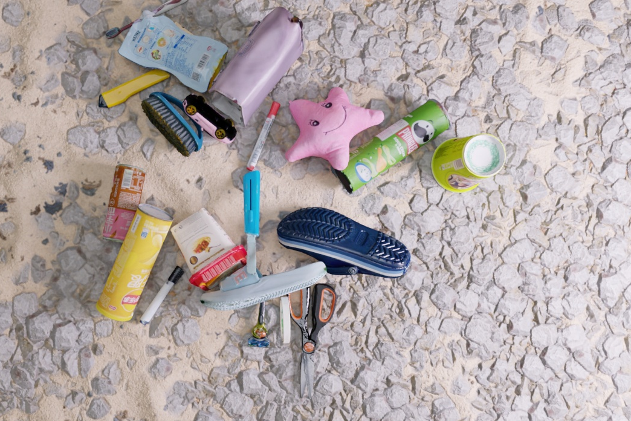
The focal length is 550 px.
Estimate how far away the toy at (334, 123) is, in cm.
106.7
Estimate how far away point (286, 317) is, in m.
1.040
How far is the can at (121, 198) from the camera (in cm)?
106.1
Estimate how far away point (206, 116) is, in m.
1.056
